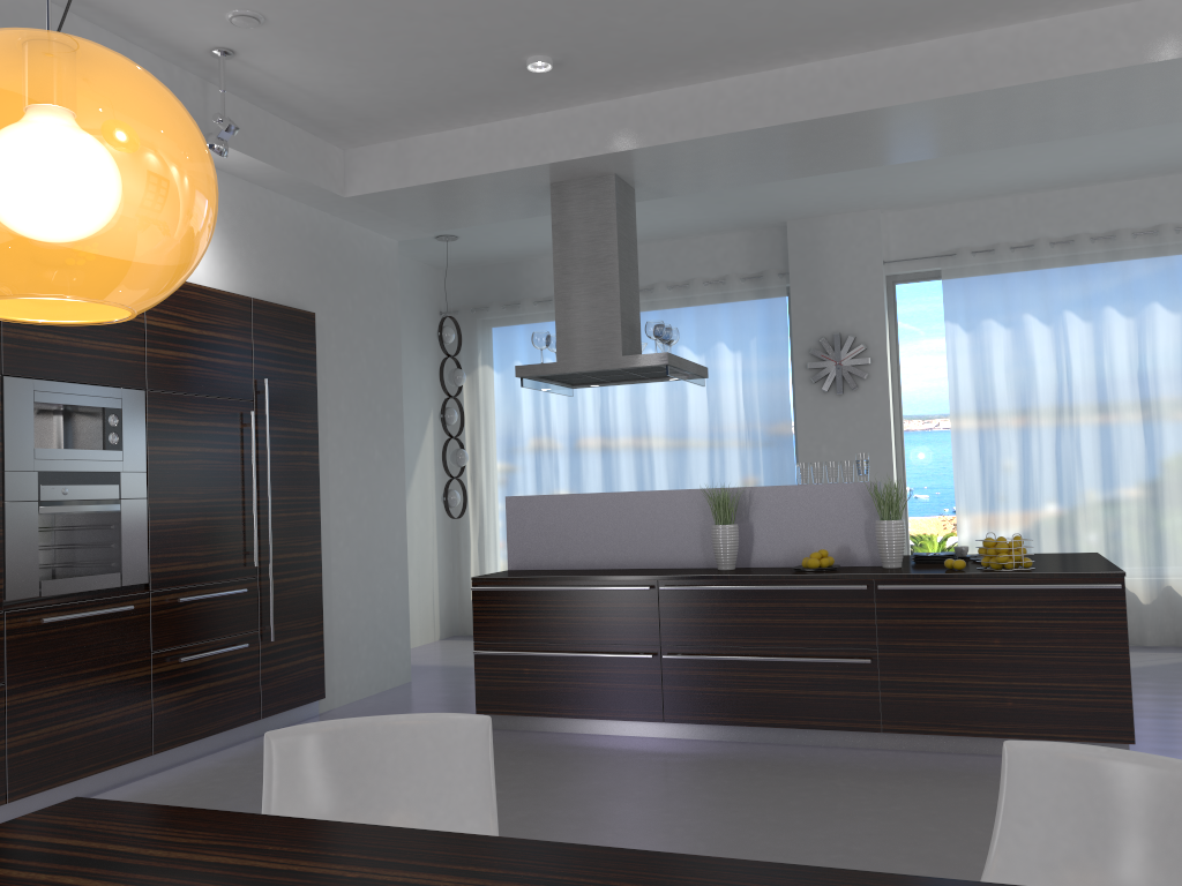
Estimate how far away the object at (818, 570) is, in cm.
532.3
